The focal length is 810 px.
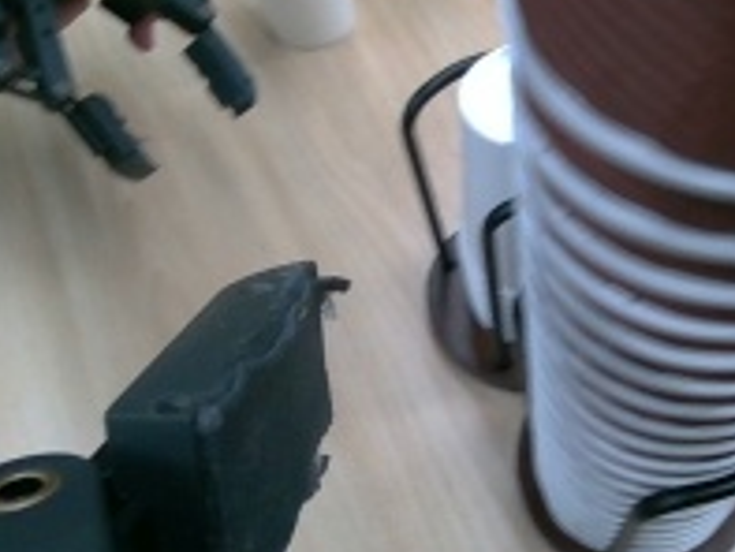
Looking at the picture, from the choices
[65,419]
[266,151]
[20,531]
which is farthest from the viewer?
[266,151]

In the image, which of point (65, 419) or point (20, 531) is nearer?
point (20, 531)

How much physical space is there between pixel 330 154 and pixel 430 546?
241 millimetres

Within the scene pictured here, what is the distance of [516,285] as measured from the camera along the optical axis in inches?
13.72

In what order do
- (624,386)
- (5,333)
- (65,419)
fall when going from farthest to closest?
(5,333) → (65,419) → (624,386)

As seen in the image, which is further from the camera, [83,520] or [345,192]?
[345,192]

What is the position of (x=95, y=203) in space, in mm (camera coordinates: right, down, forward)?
(-156, -43, 512)

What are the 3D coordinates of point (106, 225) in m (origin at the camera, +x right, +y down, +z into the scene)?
(-0.146, -0.029, 0.500)

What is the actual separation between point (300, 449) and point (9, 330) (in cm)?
42.3

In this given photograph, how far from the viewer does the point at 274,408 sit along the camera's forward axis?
0.083 m

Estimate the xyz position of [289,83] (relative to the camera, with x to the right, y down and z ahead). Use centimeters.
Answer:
(-4.8, -12.3, 53.6)

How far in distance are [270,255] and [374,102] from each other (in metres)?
0.123

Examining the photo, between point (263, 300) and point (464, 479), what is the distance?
0.981 ft

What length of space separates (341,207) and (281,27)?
5.86 inches

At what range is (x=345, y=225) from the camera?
1.526ft

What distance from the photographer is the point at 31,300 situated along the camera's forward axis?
48.0cm

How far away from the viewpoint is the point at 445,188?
1.524 feet

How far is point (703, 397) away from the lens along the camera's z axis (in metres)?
0.192

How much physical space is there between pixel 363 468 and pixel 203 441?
1.062ft

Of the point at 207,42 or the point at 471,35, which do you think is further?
the point at 471,35

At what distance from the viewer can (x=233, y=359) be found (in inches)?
3.11

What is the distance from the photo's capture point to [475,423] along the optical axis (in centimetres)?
38.4

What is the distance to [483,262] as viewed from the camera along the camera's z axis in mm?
351
